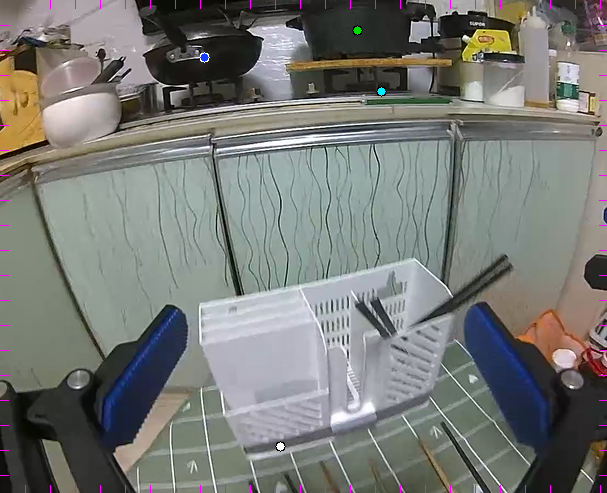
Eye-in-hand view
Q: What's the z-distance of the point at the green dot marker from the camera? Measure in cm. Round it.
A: 66
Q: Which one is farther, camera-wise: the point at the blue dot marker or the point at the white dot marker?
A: point at the blue dot marker
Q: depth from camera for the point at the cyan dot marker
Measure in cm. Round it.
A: 75
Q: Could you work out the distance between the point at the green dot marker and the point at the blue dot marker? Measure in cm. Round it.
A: 36
